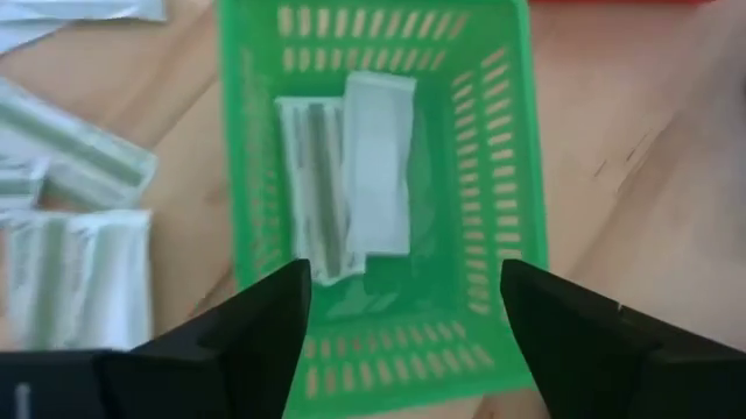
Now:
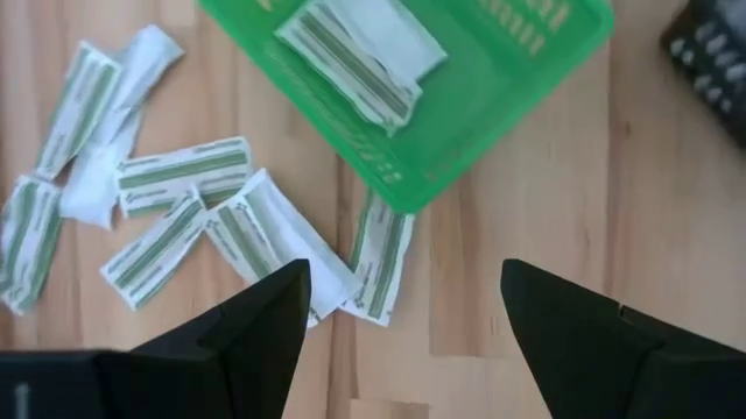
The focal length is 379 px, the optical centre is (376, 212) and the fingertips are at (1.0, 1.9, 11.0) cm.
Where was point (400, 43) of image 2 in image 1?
[378, 207]
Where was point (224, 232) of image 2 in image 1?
[35, 245]
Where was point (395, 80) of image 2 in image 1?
[349, 241]
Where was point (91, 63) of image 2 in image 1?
out of view
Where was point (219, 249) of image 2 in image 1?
[6, 261]
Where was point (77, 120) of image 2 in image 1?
out of view
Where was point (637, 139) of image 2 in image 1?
out of view
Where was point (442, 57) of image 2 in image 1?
[403, 253]
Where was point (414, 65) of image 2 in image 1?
[375, 239]
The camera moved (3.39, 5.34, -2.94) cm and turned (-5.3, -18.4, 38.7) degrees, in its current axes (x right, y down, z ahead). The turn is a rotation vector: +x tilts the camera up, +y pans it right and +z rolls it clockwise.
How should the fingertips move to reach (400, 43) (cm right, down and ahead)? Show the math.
Match in image 1: (378, 207)
Lens distortion: small
Corrected for the turn = (378, 207) rotated by (5.3, 18.4, -38.7) degrees = (479, 131)
Disparity in y = 131 - 43 = 88 px
Pixels from centre = 131 - 212 = -81 px
Depth = (focal length * move down - pixels from centre * move ahead) / disparity = (379 * 5.34 - (-81) * (-2.94)) / 88 = (2023.86 - 238.14) / 88 = 1785.72 / 88 = 20.3 cm
Right of the camera = (x - centre x) * depth / focal length = (400 - 376) * 20.3 / 379 = 1.3 cm
Down from the camera = (y - centre y) * depth / focal length = (43 - 212) * 20.3 / 379 = -9.1 cm
Offset = (right, down, depth) - fingertips = (1.3, -9.1, 20.3) - (1.0, 1.9, 11.0) = (0.3, -11.0, 9.3) cm
Between the fingers? no
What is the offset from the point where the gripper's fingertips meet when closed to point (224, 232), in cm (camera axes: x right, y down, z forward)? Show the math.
Match in image 1: (35, 245)
Lens distortion: small
Corrected for the turn = (35, 245) rotated by (5.3, 18.4, -38.7) degrees = (271, 341)
Disparity in y = 341 - 232 = 109 px
Pixels from centre = 341 - 212 = 129 px
Depth = (focal length * move down - pixels from centre * move ahead) / disparity = (379 * 5.34 - 129 * (-2.94)) / 109 = (2023.86 - (-379.26)) / 109 = 2403.12 / 109 = 22.0 cm
Right of the camera = (x - centre x) * depth / focal length = (224 - 376) * 22.0 / 379 = -8.8 cm
Down from the camera = (y - centre y) * depth / focal length = (232 - 212) * 22.0 / 379 = 1.2 cm
Offset = (right, down, depth) - fingertips = (-8.8, 1.2, 22.0) - (1.0, 1.9, 11.0) = (-9.8, -0.7, 11.0) cm
Between the fingers? no
